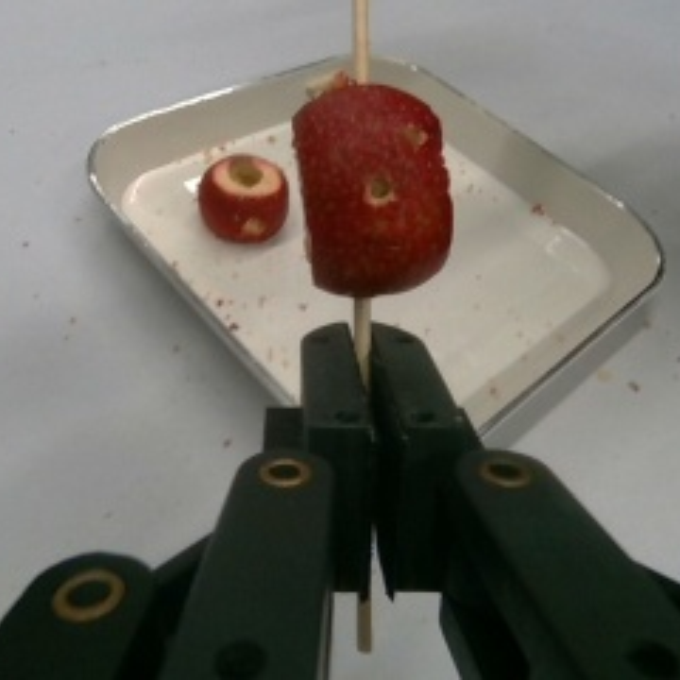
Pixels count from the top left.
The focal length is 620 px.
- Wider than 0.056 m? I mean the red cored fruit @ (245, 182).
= No
